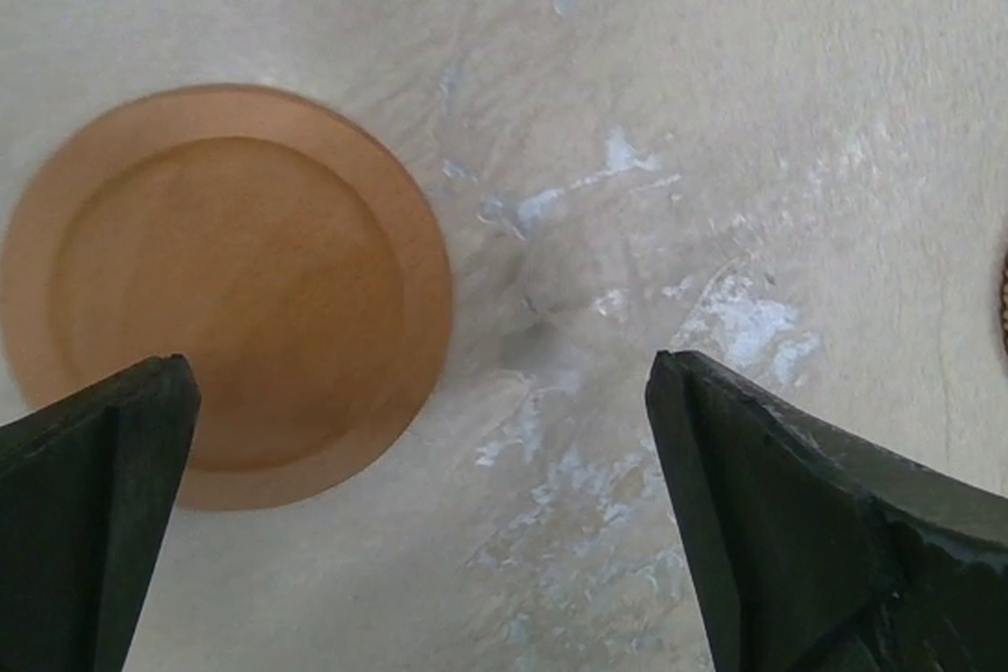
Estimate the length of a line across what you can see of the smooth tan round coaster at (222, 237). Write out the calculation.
Real size ~ 9.0 cm
Edges: (43, 164), (416, 412)
Size in pixels = sqrt((416 - 43)**2 + (412 - 164)**2) = 448 px
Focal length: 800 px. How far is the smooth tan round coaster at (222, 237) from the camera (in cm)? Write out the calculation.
Depth = focal length * real size / size in pixels = 800 * 9.0 / 448 = 16.1 cm
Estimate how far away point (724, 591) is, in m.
0.117
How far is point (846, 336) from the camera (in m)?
0.189
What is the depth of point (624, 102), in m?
0.170
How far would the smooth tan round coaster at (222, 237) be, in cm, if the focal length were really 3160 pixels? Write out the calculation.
Depth = focal length * real size / size in pixels = 3160 * 9.0 / 448 = 63.5 cm
